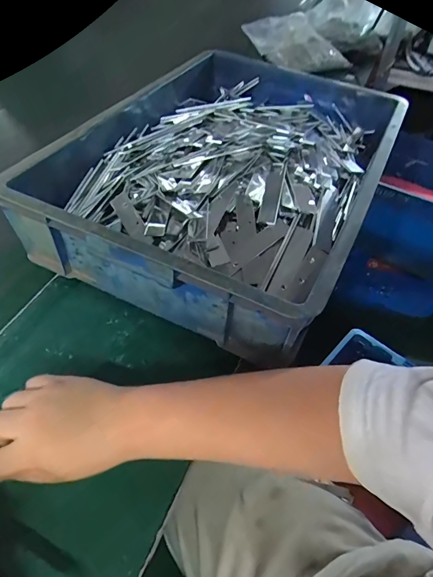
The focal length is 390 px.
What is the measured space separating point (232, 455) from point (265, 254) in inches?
11.15

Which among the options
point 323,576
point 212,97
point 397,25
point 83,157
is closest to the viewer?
point 323,576

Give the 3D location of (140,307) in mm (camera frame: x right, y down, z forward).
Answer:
(-100, 26, 518)

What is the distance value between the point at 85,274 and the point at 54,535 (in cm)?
30.4

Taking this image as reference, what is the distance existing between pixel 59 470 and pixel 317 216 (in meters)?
0.436

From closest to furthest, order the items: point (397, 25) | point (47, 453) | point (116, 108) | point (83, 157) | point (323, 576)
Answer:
point (47, 453) < point (323, 576) < point (83, 157) < point (116, 108) < point (397, 25)

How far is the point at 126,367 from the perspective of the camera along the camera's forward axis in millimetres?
490

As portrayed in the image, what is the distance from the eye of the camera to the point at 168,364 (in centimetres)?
49.5

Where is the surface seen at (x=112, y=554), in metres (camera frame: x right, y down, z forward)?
(-0.092, 0.236, 0.340)

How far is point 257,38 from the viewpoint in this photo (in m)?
1.222

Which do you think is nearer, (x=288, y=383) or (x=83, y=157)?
(x=288, y=383)

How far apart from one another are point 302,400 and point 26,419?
22.9 cm

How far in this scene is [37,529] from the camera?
1.151 ft

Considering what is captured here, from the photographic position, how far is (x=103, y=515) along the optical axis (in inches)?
14.17

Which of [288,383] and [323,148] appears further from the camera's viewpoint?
[323,148]

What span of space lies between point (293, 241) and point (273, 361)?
6.44 inches

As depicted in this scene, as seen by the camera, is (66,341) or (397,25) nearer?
(66,341)

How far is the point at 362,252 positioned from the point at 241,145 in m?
0.826

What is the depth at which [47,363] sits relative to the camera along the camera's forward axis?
47.2 centimetres

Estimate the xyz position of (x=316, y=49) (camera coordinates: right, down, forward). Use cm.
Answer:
(29.8, -70.5, 117.7)

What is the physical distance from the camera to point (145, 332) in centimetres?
50.5

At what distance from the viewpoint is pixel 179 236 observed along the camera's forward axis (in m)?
0.524

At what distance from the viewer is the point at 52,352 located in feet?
1.569
